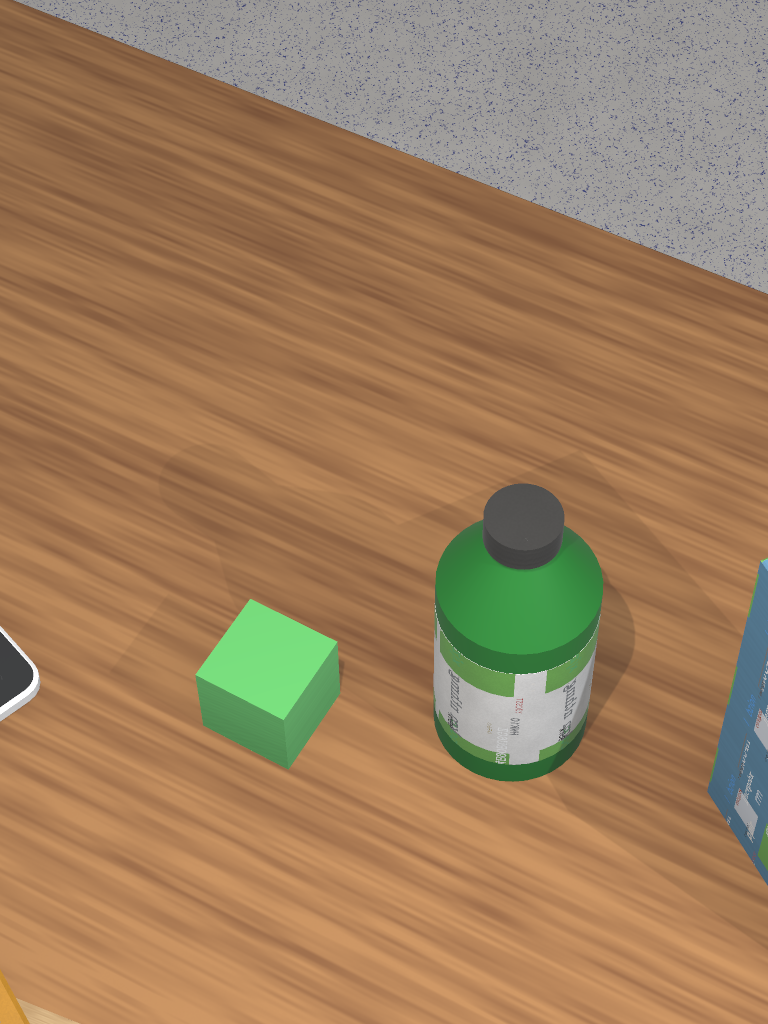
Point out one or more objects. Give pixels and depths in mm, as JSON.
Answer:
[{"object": "cube", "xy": [269, 683], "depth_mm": 914}]

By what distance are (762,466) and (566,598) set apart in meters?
0.21

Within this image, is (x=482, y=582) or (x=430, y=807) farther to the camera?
(x=430, y=807)

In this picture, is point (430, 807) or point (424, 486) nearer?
point (430, 807)

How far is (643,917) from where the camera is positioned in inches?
35.41

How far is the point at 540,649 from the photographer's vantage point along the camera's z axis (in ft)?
2.79

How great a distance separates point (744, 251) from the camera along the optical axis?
2.28 meters

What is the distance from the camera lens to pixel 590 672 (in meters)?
0.90

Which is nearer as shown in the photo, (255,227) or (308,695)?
(308,695)

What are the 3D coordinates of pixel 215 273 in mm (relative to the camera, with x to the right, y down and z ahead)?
(-82, -116, 1093)

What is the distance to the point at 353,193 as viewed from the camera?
1122 mm

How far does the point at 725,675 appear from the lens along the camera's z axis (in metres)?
0.96

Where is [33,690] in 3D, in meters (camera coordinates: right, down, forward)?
(-0.149, 0.076, 0.954)

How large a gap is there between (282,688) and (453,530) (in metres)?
0.13

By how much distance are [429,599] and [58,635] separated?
0.16m

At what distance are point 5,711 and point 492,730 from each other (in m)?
0.21

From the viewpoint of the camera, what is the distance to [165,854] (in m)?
0.92

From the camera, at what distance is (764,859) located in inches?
35.33
